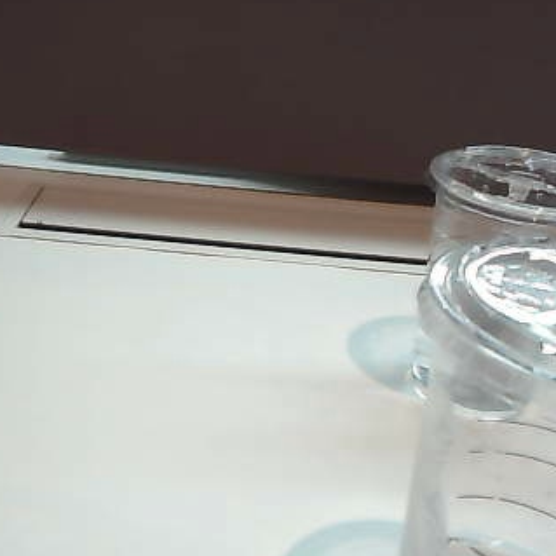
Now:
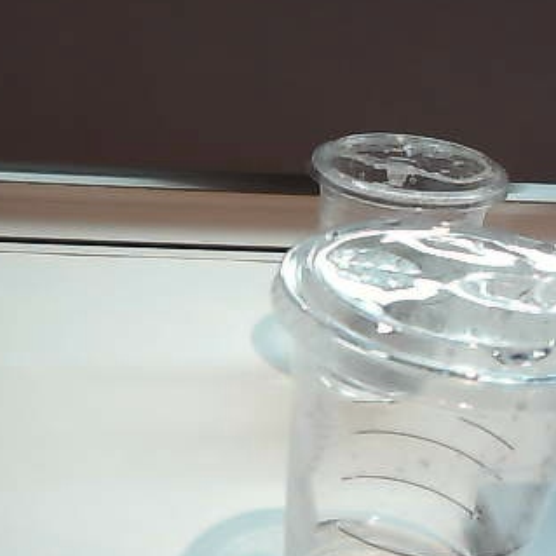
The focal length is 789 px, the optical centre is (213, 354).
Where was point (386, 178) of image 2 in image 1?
[508, 192]
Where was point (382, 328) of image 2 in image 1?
[547, 349]
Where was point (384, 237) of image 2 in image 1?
[531, 254]
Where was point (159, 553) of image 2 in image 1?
[258, 555]
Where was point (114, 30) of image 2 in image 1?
[223, 31]
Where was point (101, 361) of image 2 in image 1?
[199, 359]
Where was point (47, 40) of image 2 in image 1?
[157, 39]
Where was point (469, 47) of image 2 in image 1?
out of view
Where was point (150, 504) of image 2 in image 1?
[249, 506]
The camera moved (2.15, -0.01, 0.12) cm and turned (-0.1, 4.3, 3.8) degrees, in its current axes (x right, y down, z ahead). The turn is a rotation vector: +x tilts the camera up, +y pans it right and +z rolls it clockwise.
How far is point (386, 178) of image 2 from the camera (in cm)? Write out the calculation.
Match in image 1: (508, 192)
Lens distortion: small
With the camera's turn undone = (508, 192) rotated by (0.1, -4.3, -3.8) degrees = (431, 178)
Shift in x = 431 − 386 = 45 px
Pixels from centre = 431 − 213 = 218 px
Depth = (focal length × move right − pixels from centre × move ahead) / shift = (789 × 2.15 − 218 × 0.12) / 45 = (1696.35 − 26.16) / 45 = 1670.19 / 45 = 37.1 cm
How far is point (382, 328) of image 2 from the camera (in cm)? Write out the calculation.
Match in image 1: (547, 349)
Lens distortion: small
With the camera's turn undone = (547, 349) rotated by (0.1, -4.3, -3.8) degrees = (478, 328)
Shift in x = 478 − 382 = 96 px
Pixels from centre = 478 − 213 = 265 px
Depth = (focal length × move right − pixels from centre × move ahead) / shift = (789 × 2.15 − 265 × 0.12) / 96 = (1696.35 − 31.8) / 96 = 1664.55 / 96 = 17.3 cm
